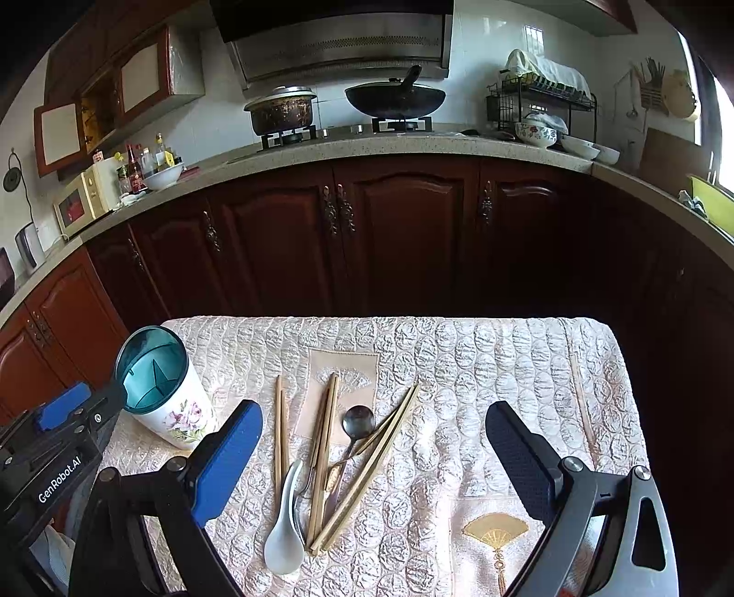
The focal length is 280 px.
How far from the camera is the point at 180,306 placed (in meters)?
0.972

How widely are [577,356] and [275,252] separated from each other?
2.723 feet

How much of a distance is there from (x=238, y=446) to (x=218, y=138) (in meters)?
1.495

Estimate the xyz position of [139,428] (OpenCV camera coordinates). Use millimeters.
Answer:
(-380, 168, 328)

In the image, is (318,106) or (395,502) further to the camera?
(318,106)

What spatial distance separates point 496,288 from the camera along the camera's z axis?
0.887m

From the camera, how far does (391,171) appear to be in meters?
0.670

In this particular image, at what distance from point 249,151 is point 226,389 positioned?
1.166 metres

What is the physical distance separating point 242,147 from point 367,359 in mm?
1260

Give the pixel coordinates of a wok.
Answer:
(394,101)

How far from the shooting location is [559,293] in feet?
2.874

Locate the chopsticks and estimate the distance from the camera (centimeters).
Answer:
(323,459), 30.0 centimeters

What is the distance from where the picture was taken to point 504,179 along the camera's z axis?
65.3 cm

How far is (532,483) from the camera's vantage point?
2.63 inches

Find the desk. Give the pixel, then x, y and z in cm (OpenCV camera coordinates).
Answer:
(504, 367), at (18.4, 5.6, 35.3)

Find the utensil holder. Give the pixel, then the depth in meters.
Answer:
(158, 391), 0.302 meters

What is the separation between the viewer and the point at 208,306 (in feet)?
3.198

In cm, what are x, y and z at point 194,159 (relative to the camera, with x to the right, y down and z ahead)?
(-90.0, -85.9, 105.8)

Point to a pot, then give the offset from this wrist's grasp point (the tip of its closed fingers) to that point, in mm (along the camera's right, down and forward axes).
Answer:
[280,109], offset (-285, -721, 538)

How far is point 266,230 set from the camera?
30.81 inches

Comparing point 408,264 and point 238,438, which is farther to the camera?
point 408,264

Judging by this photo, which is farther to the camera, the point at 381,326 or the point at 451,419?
the point at 381,326
